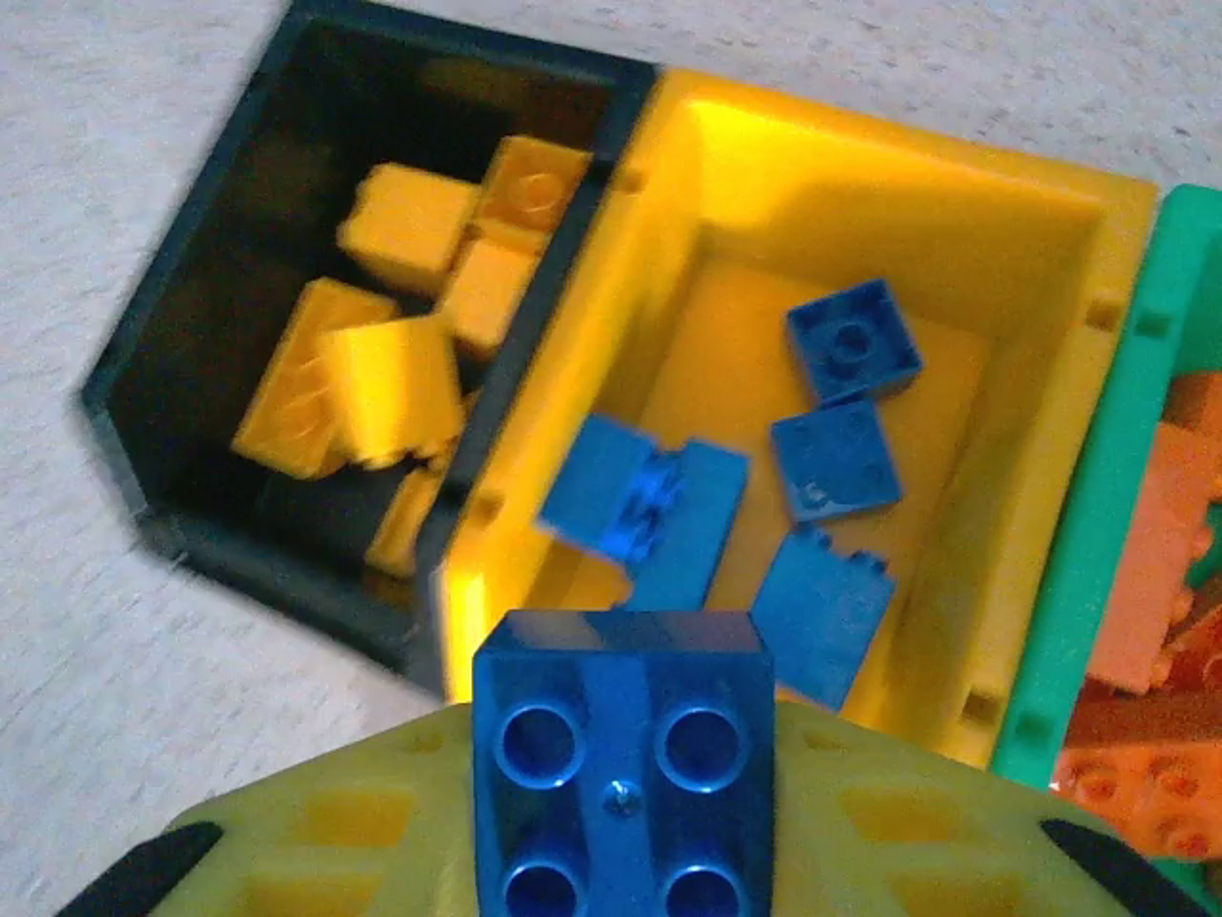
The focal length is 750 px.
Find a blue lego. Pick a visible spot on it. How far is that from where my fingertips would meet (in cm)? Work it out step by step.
Where the fingertips would meet: pixel (624, 743), depth ≈ 9.3 cm
Blue lego: pixel (623, 707), depth ≈ 7.2 cm
Forward = object depth - fingertip depth = 7.2 - 9.3 = -2.1 cm
Right of the fingertips ≈ 0.0 cm
Down from the fingertips ≈ -1.1 cm
Distance = √(forward² + right² + down²) = √((-2.1)² + 0.0² + (-1.1)²) = 2.4 cm
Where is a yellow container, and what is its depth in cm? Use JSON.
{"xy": [764, 211], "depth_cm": 21.9}
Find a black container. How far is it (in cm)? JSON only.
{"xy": [182, 335], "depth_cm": 21.7}
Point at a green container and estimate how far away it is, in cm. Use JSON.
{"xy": [1098, 554], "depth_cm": 14.9}
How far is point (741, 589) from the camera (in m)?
0.23
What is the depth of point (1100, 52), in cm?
25.5
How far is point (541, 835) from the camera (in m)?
0.07
